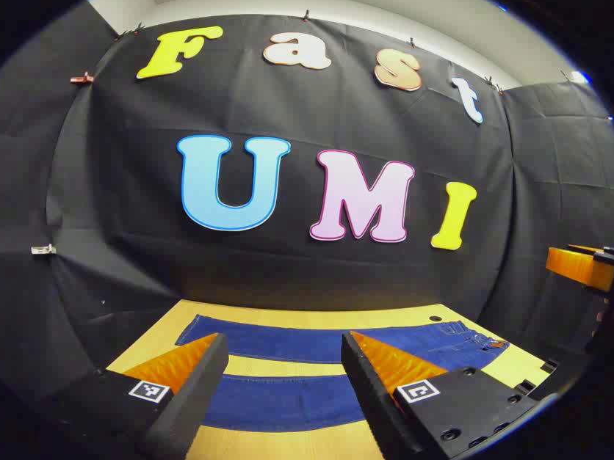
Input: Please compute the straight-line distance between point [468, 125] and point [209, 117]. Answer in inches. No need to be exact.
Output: 35 in
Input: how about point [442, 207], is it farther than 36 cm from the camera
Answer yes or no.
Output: yes
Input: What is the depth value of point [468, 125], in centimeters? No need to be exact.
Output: 65 cm
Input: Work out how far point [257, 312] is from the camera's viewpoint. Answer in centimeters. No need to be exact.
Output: 74 cm
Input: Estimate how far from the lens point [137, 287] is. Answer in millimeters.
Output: 638 mm
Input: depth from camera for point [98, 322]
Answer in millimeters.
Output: 539 mm
